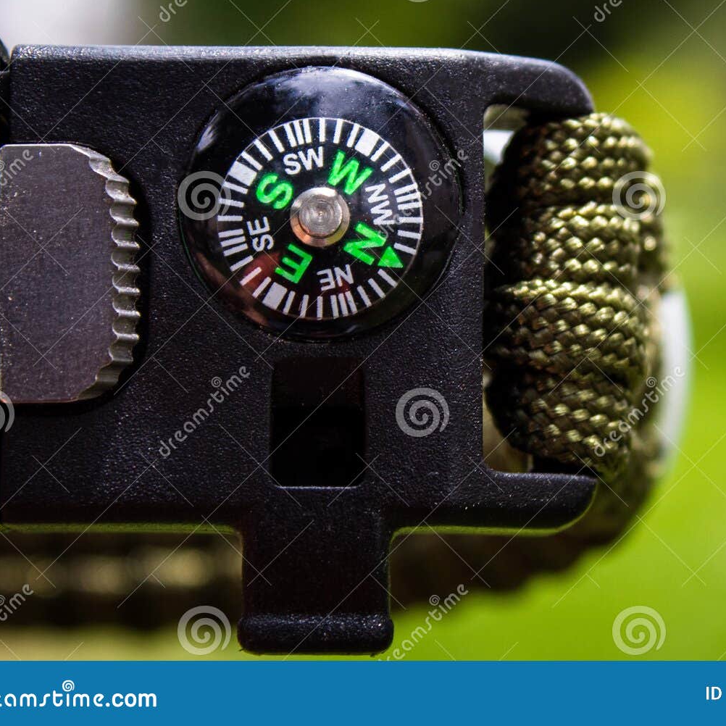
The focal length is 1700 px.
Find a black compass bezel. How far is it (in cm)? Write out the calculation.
Position in the image: (351, 108)
Edges: (189, 171), (461, 192)
Apparent span = sqrt((461 - 189)**2 + (192 - 171)**2) = 273 px
Real span ~ 1.7 cm
Distance from the camera = focal length * real span / apparent span = 1700 * 1.7 / 273 = 10.6 cm
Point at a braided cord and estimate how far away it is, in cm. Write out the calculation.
Position in the image: (572, 291)
Edges: (569, 461), (579, 117)
Apparent span = sqrt((579 - 569)**2 + (461 - 117)**2) = 344 px
Real span ~ 2.2 cm
Distance from the camera = focal length * real span / apparent span = 1700 * 2.2 / 344 = 10.9 cm
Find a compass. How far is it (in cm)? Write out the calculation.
Position in the image: (319, 202)
Edges: (182, 227), (456, 179)
Apparent span = sqrt((456 - 182)**2 + (227 - 179)**2) = 278 px
Real span ~ 1.7 cm
Distance from the camera = focal length * real span / apparent span = 1700 * 1.7 / 278 = 10.4 cm
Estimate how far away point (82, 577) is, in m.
0.124
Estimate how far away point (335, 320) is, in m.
0.103
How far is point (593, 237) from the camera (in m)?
0.107
